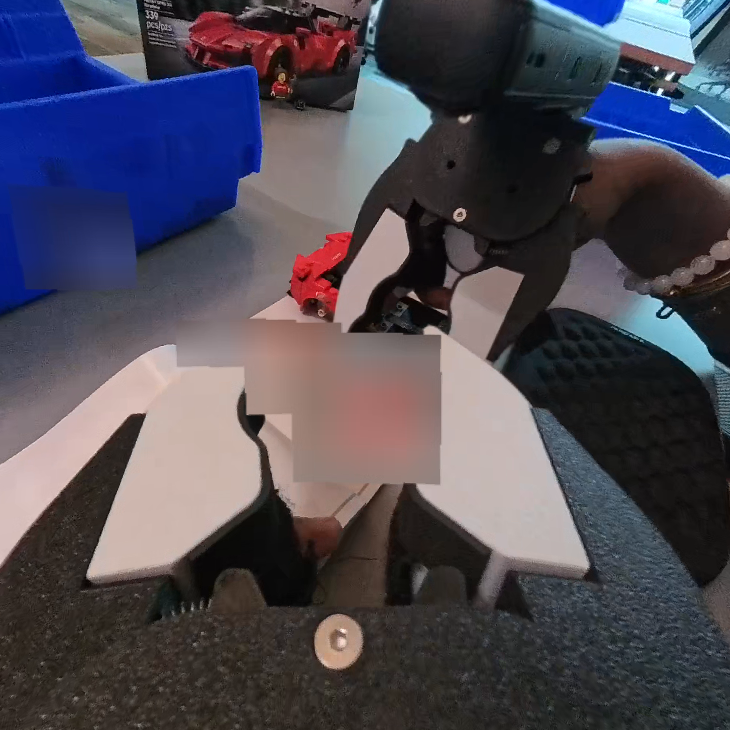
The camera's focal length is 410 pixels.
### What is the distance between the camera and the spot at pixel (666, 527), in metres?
0.206 metres

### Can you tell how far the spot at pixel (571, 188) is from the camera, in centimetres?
16.9 centimetres

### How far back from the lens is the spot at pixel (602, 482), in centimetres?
7.7 centimetres

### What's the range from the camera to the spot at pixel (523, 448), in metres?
0.084 metres

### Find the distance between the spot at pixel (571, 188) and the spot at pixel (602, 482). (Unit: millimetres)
137 millimetres

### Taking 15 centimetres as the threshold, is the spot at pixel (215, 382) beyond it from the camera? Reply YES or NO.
NO

